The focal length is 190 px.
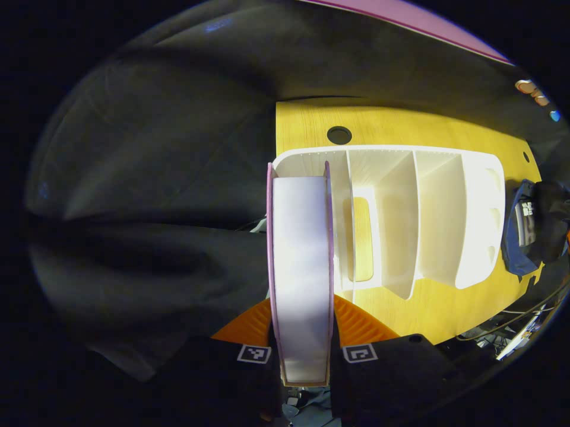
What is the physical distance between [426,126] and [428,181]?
20.4 cm

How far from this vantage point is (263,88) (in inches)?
9.69

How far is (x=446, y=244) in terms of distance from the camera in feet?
0.706

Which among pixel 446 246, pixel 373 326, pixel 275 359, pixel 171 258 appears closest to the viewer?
pixel 275 359

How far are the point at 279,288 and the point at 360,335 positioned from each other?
56 millimetres

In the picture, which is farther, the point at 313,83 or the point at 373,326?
the point at 313,83

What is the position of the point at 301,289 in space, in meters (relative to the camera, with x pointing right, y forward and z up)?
(0.009, 0.104, -0.051)

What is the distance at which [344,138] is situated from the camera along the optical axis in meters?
0.340

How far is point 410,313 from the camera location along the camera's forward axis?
0.298 m

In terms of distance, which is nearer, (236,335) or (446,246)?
(236,335)

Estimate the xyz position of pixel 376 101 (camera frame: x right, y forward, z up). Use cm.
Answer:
(18.5, 30.3, 27.3)

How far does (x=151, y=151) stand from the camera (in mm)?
237

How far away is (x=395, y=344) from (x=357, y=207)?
30.2 cm

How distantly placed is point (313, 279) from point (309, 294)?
0.011m

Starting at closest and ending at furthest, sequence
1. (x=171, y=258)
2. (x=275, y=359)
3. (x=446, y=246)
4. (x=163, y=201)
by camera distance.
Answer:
(x=275, y=359)
(x=446, y=246)
(x=163, y=201)
(x=171, y=258)

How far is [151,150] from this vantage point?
9.25 inches

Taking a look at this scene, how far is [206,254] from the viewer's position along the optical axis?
0.554m

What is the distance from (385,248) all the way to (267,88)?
1.229ft

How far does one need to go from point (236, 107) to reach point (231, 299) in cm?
71.0

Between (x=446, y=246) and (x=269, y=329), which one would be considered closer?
(x=269, y=329)

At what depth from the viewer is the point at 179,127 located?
24.2 cm

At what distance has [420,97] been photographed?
23.6cm

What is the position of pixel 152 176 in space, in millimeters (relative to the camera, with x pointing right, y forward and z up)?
(-244, 280, 77)
